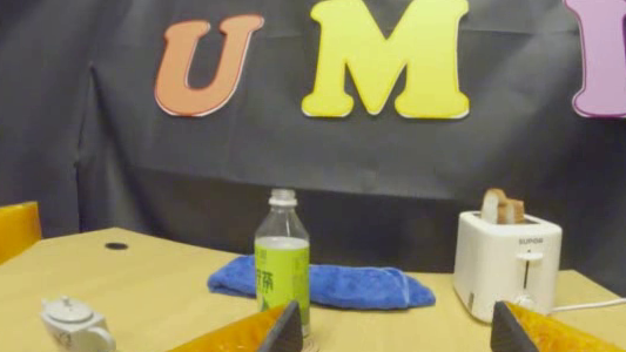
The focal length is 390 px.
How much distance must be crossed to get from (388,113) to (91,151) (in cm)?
94.7

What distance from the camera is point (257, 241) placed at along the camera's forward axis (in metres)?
0.408

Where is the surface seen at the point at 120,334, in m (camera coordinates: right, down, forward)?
(-0.256, 0.227, 0.393)

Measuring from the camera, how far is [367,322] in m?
0.510

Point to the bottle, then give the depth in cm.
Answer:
(282,272), 39.5 cm

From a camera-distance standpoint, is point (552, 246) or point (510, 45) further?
point (510, 45)

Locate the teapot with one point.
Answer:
(75, 329)

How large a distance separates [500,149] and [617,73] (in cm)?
29.6

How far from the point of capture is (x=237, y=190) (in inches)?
33.90

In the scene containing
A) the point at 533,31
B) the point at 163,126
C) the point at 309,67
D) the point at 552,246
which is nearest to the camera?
the point at 552,246

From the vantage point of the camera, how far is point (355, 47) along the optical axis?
30.98 inches

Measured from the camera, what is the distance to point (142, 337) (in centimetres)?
40.1

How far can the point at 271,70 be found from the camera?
85.7cm

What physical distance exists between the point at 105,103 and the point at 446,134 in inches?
39.93

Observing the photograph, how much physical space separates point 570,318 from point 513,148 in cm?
37.4

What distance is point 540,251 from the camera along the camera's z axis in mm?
420

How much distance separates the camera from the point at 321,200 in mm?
788

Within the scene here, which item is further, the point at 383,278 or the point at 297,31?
the point at 297,31

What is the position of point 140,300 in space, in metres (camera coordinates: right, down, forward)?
(-0.279, 0.221, 0.518)
